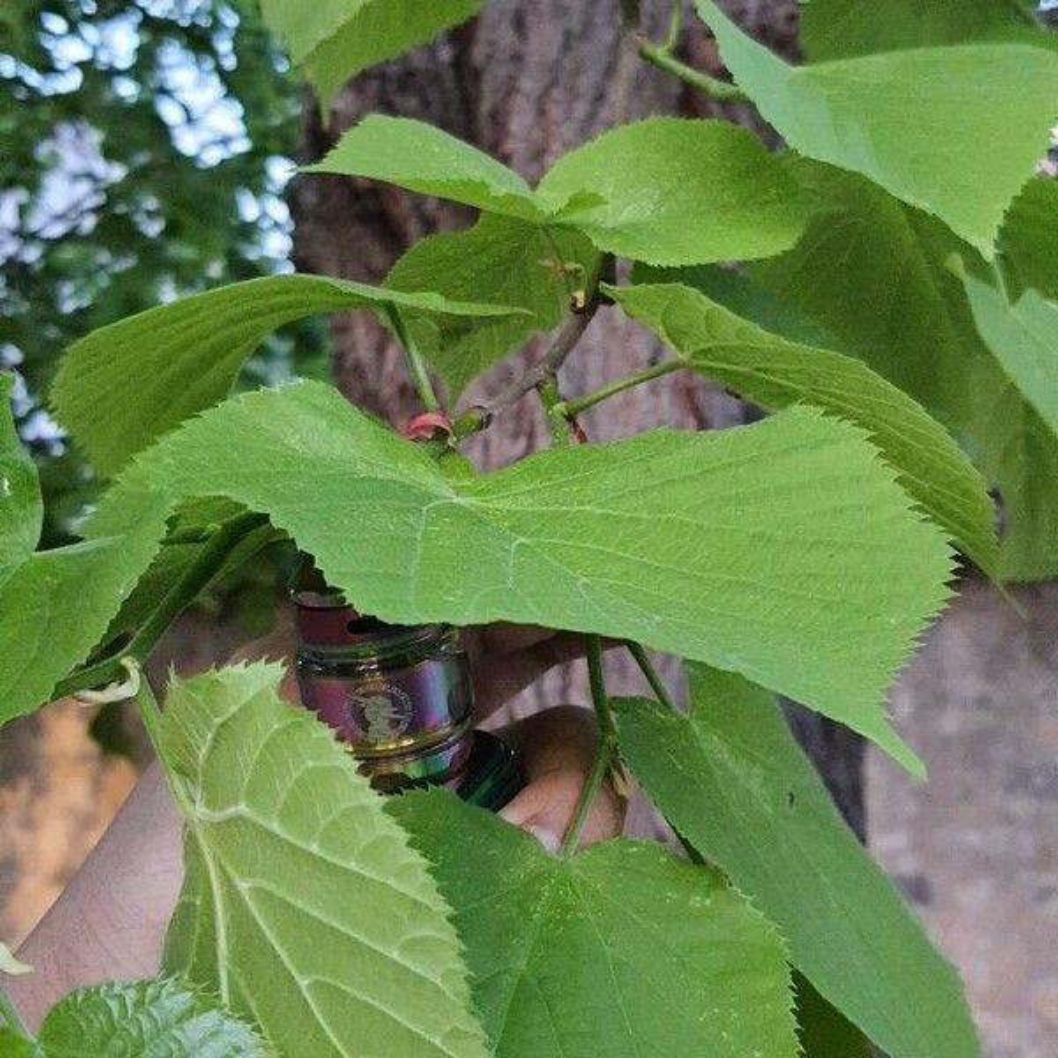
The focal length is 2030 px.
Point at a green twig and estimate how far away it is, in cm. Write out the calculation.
Location: (600, 750)
Opposite edges: (572, 854), (598, 637)
Size in the image = √((598 − 572)² + (854 − 637)²) = 219 px
Actual size ≈ 3.3 cm
Distance from the camera = focal length × actual size ÷ size in the image = 2030 × 3.3 ÷ 219 = 30.6 cm
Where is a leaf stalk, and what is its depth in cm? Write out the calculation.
Location: (166, 605)
Opposite edges: (64, 697), (258, 515)
Size in the image = √((258 − 64)² + (697 − 515)²) = 266 px
Actual size ≈ 3.6 cm
Distance from the camera = focal length × actual size ÷ size in the image = 2030 × 3.6 ÷ 266 = 27.5 cm
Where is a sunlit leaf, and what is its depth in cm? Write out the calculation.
Location: (600, 538)
Opposite edges: (141, 461), (946, 595)
Size in the image = √((946 − 141)² + (595 − 461)²) = 816 px
Actual size ≈ 10.2 cm
Distance from the camera = focal length × actual size ÷ size in the image = 2030 × 10.2 ÷ 816 = 25.4 cm
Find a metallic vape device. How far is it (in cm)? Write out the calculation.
Location: (399, 700)
Opposite edges: (295, 605), (508, 799)
Size in the image = √((508 − 295)² + (799 − 605)²) = 288 px
Actual size ≈ 4.2 cm
Distance from the camera = focal length × actual size ÷ size in the image = 2030 × 4.2 ÷ 288 = 29.6 cm
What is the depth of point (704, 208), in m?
0.325
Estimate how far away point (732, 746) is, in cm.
32.9
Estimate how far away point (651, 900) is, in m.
0.283
